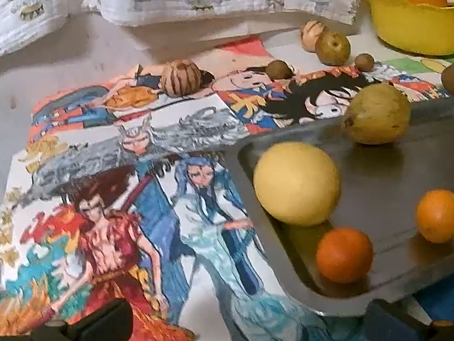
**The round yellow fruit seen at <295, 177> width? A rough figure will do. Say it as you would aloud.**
six centimetres

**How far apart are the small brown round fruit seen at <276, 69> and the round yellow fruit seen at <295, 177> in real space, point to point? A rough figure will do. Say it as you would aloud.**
twenty-nine centimetres

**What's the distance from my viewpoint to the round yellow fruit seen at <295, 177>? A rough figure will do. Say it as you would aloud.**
twenty-two centimetres

